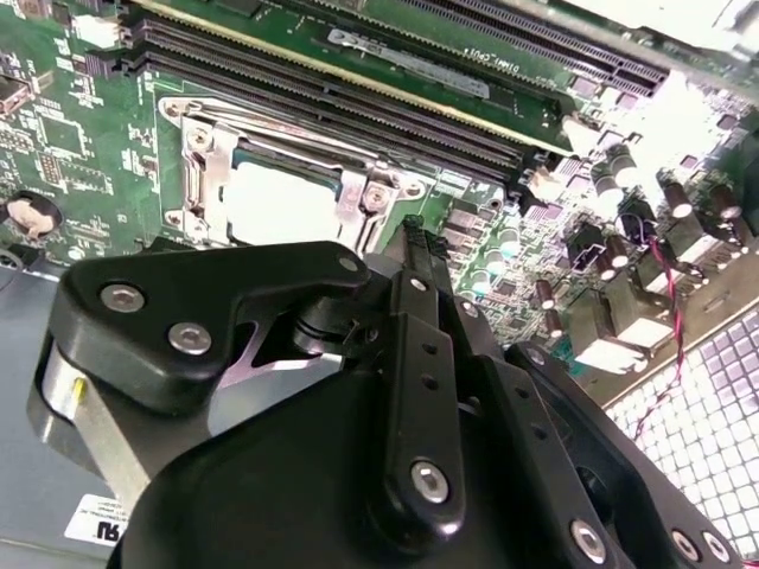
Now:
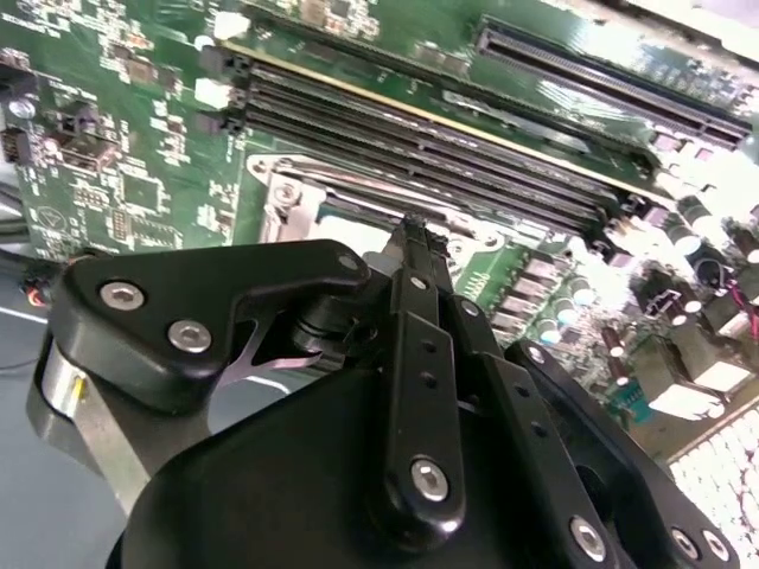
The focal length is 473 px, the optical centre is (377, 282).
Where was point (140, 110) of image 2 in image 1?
[43, 49]
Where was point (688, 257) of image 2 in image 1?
[619, 210]
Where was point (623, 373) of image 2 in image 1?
[558, 327]
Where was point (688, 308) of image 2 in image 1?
[615, 263]
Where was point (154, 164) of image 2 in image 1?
[69, 106]
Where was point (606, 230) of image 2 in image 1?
[522, 181]
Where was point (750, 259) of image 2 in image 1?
[675, 213]
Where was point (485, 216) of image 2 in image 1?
[405, 163]
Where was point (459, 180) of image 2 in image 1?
[371, 126]
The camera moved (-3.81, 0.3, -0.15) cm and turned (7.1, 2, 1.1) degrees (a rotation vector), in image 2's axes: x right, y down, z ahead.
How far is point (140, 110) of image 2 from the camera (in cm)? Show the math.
Match in image 1: (43, 49)
Lens distortion: small
Without the rotation = (43, 49) rotated by (-7.1, -2, -1.1) degrees = (32, 119)
Shift in x = 32 - 140 = -108 px
Pixels from centre = 32 - 377 = -345 px
Depth = (focal length * move right - pixels from centre * move ahead) / shift = (473 * (-3.81) - (-345) * (-0.15)) / (-108) = (-1802.13 - 51.75) / (-108) = -1853.88 / (-108) = 17.2 cm
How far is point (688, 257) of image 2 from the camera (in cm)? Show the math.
Match in image 1: (619, 210)
Lens distortion: small
Without the rotation = (619, 210) rotated by (-7.1, -2, -1.1) degrees = (595, 266)
Shift in x = 595 - 688 = -93 px
Pixels from centre = 595 - 377 = 218 px
Depth = (focal length * move right - pixels from centre * move ahead) / shift = (473 * (-3.81) - 218 * (-0.15)) / (-93) = (-1802.13 - (-32.7)) / (-93) = -1769.43 / (-93) = 19.0 cm
